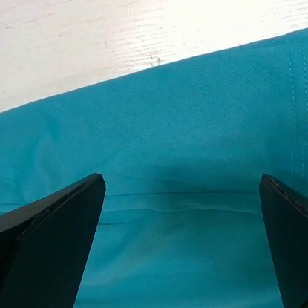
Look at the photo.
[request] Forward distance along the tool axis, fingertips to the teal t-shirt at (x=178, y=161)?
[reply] 0.043 metres in the pointing direction.
